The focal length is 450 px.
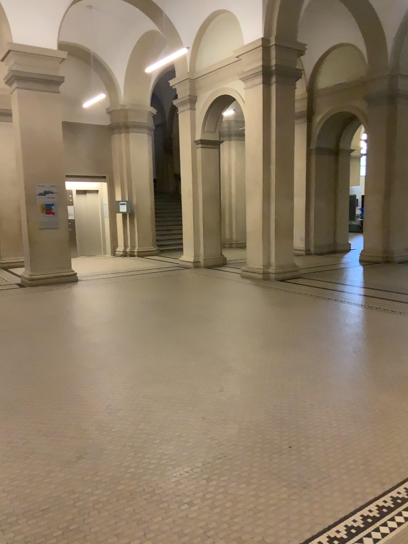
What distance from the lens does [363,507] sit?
2.28 metres

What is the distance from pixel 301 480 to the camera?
2529mm

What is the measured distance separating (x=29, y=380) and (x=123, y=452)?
162cm

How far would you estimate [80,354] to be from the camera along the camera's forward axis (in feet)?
15.4

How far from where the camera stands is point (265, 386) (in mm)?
3832

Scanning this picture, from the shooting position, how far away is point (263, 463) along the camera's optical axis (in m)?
2.70

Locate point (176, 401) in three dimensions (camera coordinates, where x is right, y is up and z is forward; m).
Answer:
(-0.21, -1.08, 3.58)

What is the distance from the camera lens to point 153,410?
3438 mm

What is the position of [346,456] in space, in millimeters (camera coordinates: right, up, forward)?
(874, -1165, 2752)

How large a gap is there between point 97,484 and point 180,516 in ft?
1.80

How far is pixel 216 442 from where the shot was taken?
296 cm

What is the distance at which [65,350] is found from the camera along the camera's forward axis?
191 inches

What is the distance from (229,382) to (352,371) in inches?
45.0

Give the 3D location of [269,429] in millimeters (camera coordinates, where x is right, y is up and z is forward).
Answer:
(460, -1125, 3107)

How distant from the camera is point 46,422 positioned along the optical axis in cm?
326
